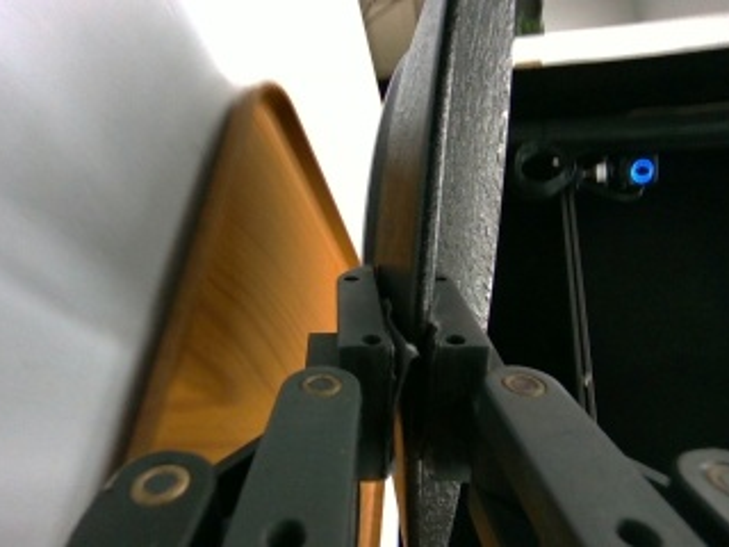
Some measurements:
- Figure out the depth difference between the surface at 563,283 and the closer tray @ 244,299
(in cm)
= 108.7
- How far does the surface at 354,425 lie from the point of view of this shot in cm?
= 6.3
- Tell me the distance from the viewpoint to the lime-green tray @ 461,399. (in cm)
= lime-green tray not found
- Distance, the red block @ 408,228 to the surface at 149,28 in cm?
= not in frame
